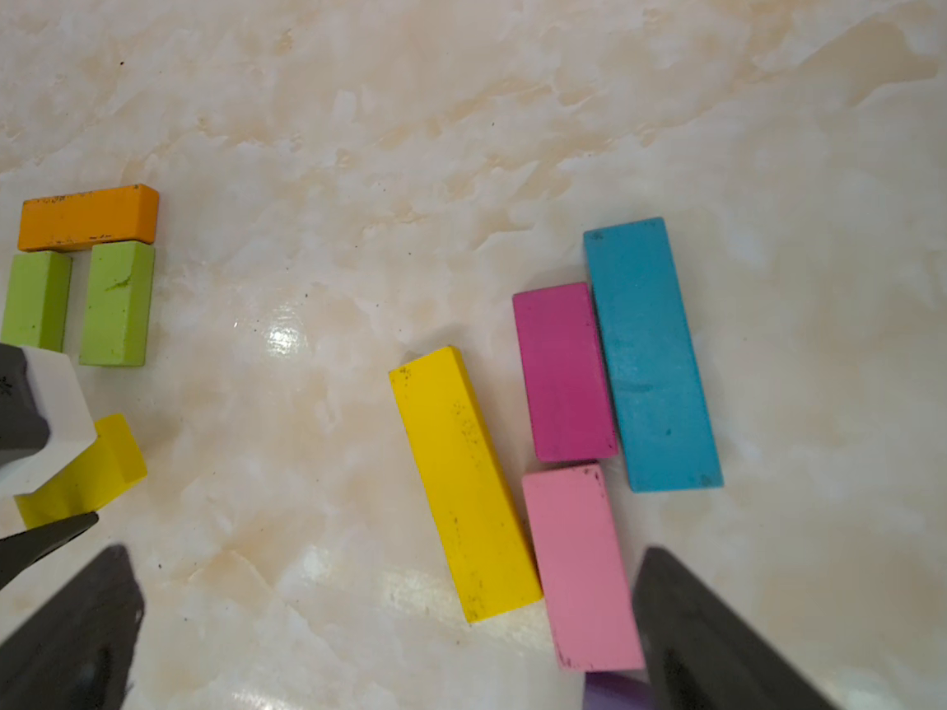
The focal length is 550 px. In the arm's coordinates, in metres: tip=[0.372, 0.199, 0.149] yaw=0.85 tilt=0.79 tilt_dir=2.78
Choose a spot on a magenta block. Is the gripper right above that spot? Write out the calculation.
Magenta block: pixel (561, 374)
Going straight down, the gripper lands at: (505, 509)
Offset right in the picture ≈ 0.024 m
Offset up in the picture ≈ 0.046 m
Picture right, in the arm's axes = (cos(yaw), sin(yaw)) = (cos(0.85), sin(0.85)) = (0.660, 0.751)
Picture up, in the arm's axes = (-sin(yaw), cos(yaw)) = (-0.751, 0.660)
Move = offset right × picture right + offset up × picture up = 0.024 × (0.660, 0.751) + 0.046 × (-0.751, 0.660) = (-0.019, 0.048) m
Goal = tip + move = (0.372, 0.199) + (-0.019, 0.048) = (0.353, 0.247) m
Length of the move = √((-0.019)² + 0.048²) = 0.052 m
Lined up (within 0.02 m)? 0.052 ≥ 0.02, so no
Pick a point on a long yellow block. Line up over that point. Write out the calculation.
Long yellow block: pixel (462, 484)
Going straight down, the gripper lands at: (505, 509)
Offset right in the picture ≈ -0.017 m
Offset up in the picture ≈ 0.007 m
Picture right, in the arm's axes = (cos(yaw), sin(yaw)) = (cos(0.85), sin(0.85)) = (0.660, 0.751)
Picture up, in the arm's axes = (-sin(yaw), cos(yaw)) = (-0.751, 0.660)
Move = offset right × picture right + offset up × picture up = -0.017 × (0.660, 0.751) + 0.007 × (-0.751, 0.660) = (-0.016, -0.008) m
Goal = tip + move = (0.372, 0.199) + (-0.016, -0.008) = (0.356, 0.191) m
Length of the move = √((-0.016)² + (-0.008)²) = 0.018 m
Lined up already (within 0.02 m)? 0.018 < 0.02, so yes
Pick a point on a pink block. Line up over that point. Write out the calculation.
Pink block: pixel (583, 564)
Going straight down, the gripper lands at: (505, 509)
Offset right in the picture ≈ 0.026 m
Offset up in the picture ≈ -0.016 m
Picture right, in the arm's axes = (cos(yaw), sin(yaw)) = (cos(0.85), sin(0.85)) = (0.660, 0.751)
Picture up, in the arm's axes = (-sin(yaw), cos(yaw)) = (-0.751, 0.660)
Move = offset right × picture right + offset up × picture up = 0.026 × (0.660, 0.751) + (-0.016) × (-0.751, 0.660) = (0.029, 0.009) m
Goal = tip + move = (0.372, 0.199) + (0.029, 0.009) = (0.401, 0.208) m
Length of the move = √(0.029² + 0.009²) = 0.030 m
Lined up already (within 0.02 m)? 0.030 ≥ 0.02, so no
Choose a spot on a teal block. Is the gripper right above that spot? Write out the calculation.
Teal block: pixel (650, 354)
Going straight down, the gripper lands at: (505, 509)
Offset right in the picture ≈ 0.054 m
Offset up in the picture ≈ 0.052 m
Picture right, in the arm's axes = (cos(yaw), sin(yaw)) = (cos(0.85), sin(0.85)) = (0.660, 0.751)
Picture up, in the arm's axes = (-sin(yaw), cos(yaw)) = (-0.751, 0.660)
Move = offset right × picture right + offset up × picture up = 0.054 × (0.660, 0.751) + 0.052 × (-0.751, 0.660) = (-0.003, 0.075) m
Goal = tip + move = (0.372, 0.199) + (-0.003, 0.075) = (0.369, 0.274) m
Length of the move = √((-0.003)² + 0.075²) = 0.075 m
Lined up (within 0.02 m)? 0.075 ≥ 0.02, so no
